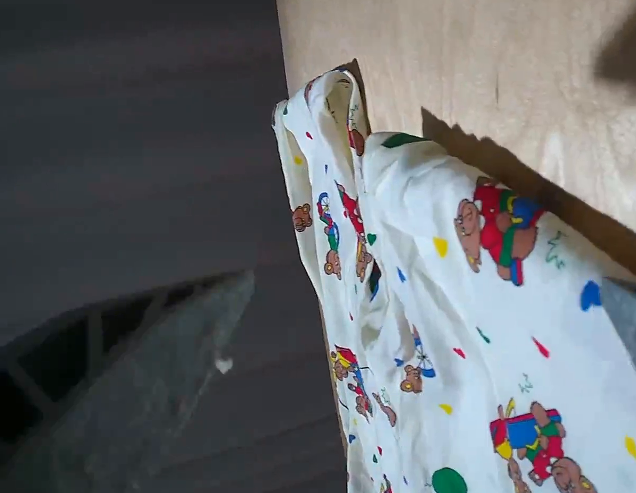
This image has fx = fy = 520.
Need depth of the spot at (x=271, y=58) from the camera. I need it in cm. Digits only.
102.3
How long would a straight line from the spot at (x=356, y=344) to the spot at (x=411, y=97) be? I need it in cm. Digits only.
28.7
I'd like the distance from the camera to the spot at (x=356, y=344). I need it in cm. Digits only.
49.6
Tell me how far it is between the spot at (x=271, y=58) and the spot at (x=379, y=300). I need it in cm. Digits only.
79.0
